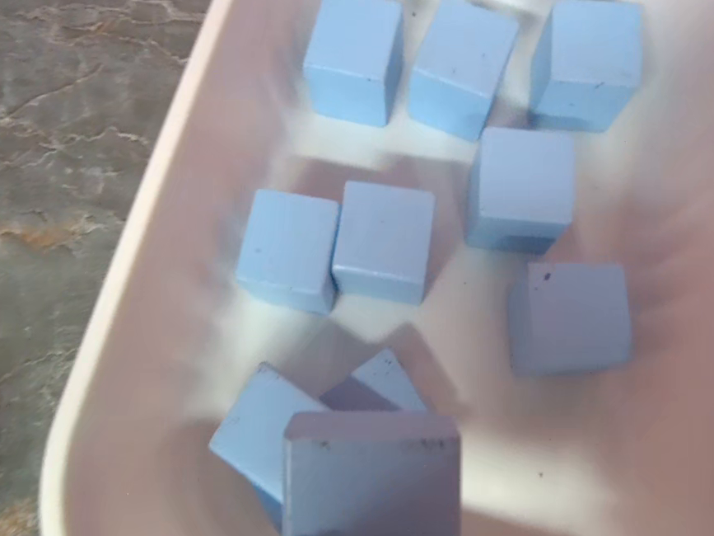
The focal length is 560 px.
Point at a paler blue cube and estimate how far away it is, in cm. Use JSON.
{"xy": [357, 37], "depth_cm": 19.3}
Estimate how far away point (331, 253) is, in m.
0.178
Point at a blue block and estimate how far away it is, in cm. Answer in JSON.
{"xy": [467, 44], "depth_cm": 19.0}
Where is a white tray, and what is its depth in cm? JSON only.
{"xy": [615, 466], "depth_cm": 18.0}
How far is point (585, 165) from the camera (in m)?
0.213
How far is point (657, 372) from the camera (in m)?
0.168
